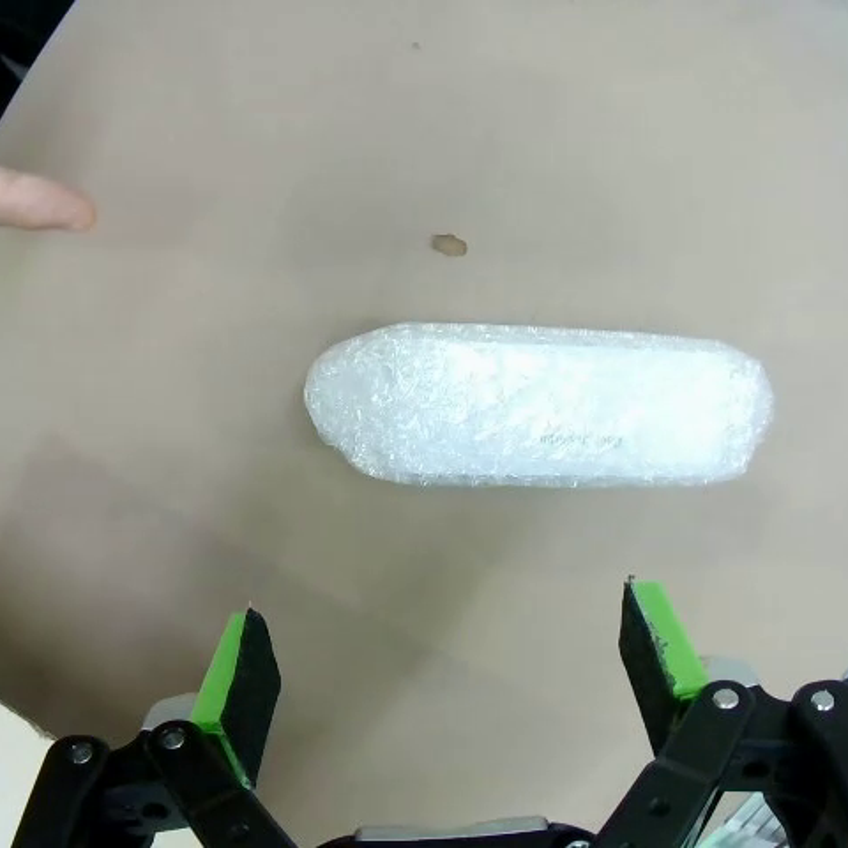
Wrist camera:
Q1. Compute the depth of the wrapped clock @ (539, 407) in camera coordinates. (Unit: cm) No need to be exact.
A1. 21 cm

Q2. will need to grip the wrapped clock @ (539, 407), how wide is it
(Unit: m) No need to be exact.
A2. 0.06 m

